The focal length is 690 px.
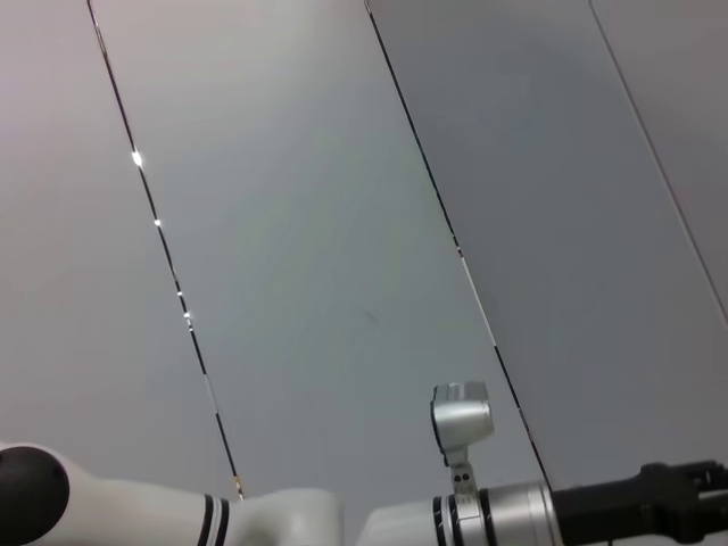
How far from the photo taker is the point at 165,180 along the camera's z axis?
0.944 metres

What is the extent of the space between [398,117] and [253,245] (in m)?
0.311

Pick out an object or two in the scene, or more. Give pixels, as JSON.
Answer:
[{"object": "white arm segment", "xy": [274, 518]}]

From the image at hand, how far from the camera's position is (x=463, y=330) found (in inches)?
39.87

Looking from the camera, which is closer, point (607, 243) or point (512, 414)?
point (607, 243)

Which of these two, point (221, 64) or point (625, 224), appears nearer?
point (625, 224)

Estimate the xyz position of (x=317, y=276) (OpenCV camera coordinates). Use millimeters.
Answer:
(-76, 3, 969)

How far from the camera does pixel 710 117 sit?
1.945ft

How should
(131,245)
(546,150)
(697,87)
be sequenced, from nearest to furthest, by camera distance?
(697,87), (546,150), (131,245)

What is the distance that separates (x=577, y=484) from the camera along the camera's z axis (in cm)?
92.9

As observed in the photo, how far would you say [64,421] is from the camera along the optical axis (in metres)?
0.834

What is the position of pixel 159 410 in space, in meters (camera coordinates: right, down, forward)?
(-0.265, 0.170, 0.867)

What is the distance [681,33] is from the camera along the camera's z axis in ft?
1.981

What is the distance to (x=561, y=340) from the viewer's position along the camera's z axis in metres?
0.874

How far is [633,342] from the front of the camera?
2.484 ft

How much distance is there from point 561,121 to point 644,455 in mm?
390

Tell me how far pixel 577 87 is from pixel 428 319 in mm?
399

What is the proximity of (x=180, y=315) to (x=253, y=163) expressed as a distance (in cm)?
24.2
